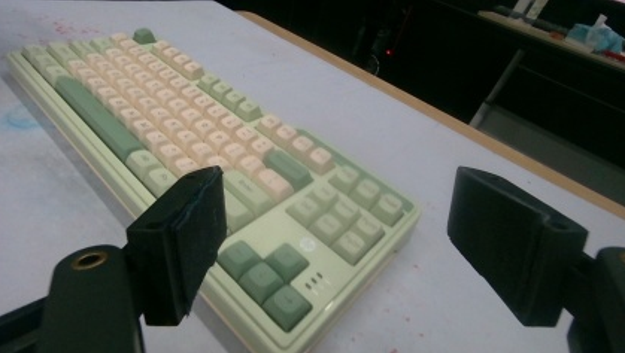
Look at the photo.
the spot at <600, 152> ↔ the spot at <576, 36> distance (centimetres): 61.5
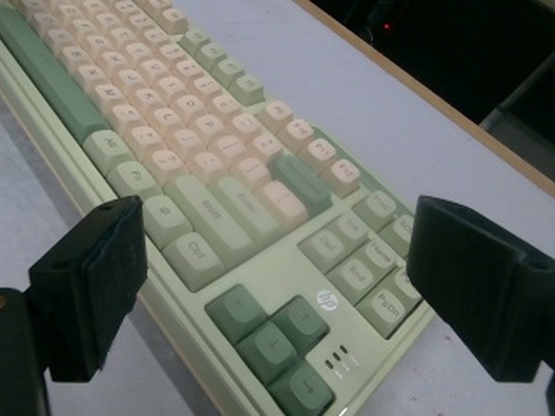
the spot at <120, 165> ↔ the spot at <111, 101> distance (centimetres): 4.7
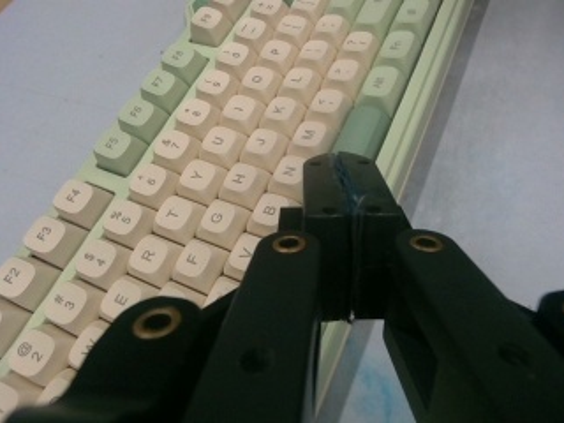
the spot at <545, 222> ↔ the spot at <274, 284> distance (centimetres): 13.1
